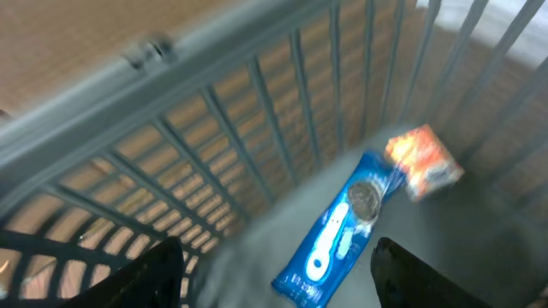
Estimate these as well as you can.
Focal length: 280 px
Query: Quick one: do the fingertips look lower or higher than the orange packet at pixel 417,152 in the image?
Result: Lower
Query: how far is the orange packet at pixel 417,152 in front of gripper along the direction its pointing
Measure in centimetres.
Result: ~23.2 centimetres
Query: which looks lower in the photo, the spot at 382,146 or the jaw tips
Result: The jaw tips
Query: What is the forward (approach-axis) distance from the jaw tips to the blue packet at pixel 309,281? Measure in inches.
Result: ~5.3 inches
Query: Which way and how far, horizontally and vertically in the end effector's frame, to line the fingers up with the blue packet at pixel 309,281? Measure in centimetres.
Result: Right 3.5 centimetres and down 17.8 centimetres
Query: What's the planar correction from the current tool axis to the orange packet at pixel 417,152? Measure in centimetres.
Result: Right 17.0 centimetres and down 7.3 centimetres
